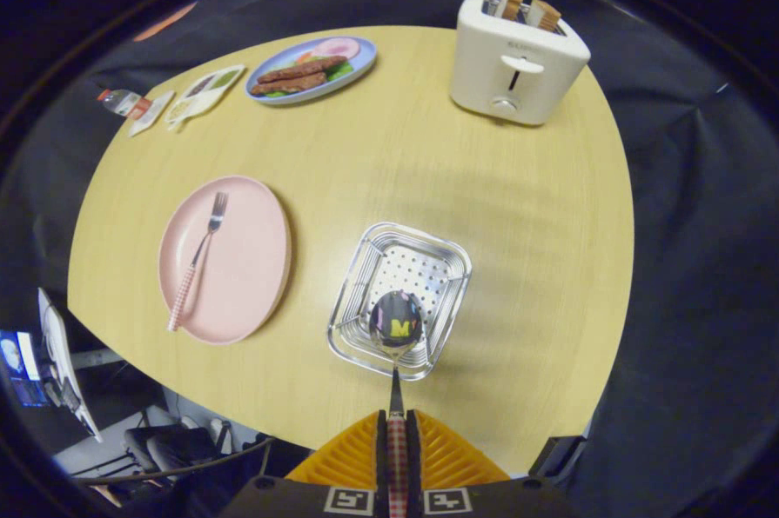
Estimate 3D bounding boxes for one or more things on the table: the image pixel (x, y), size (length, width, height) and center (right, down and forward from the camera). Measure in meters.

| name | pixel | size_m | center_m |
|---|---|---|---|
| pink plate | [240, 276] | [0.229, 0.204, 0.023] | [-0.209, -0.015, 0.288] |

